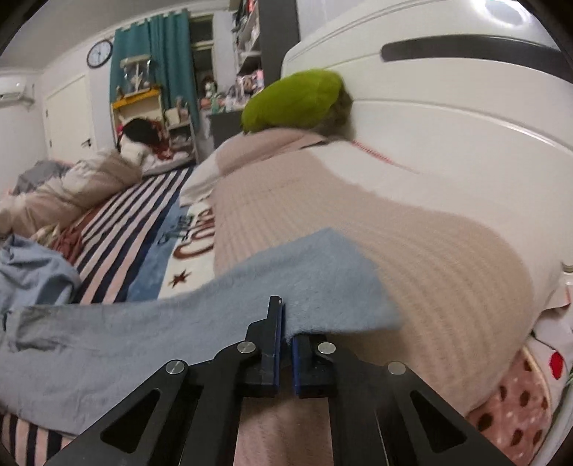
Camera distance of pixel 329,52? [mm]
It's about 617 mm away.

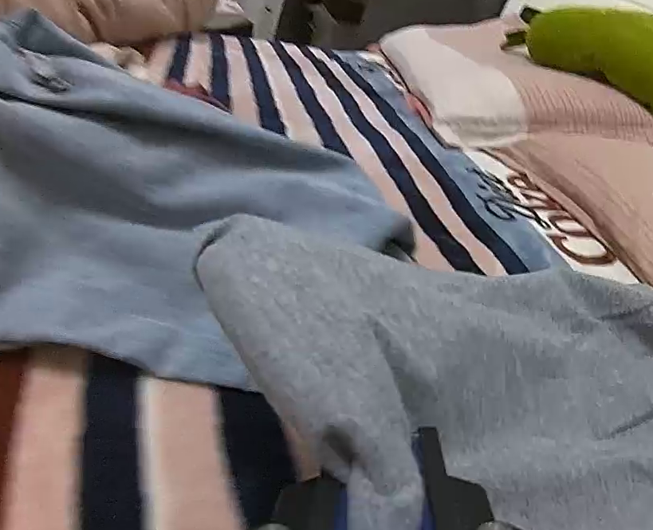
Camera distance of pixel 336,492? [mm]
It's about 95 mm away.

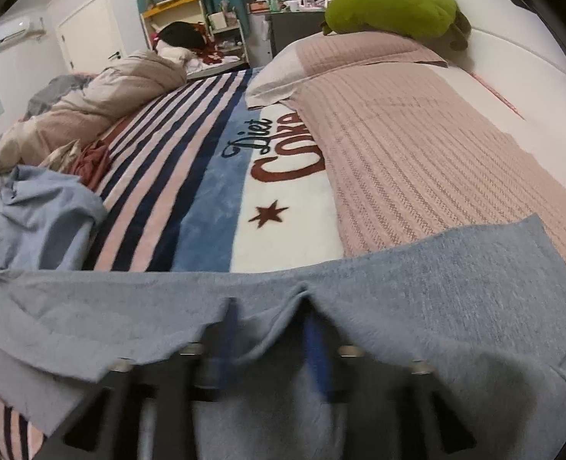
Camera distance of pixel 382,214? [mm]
It's about 171 mm away.

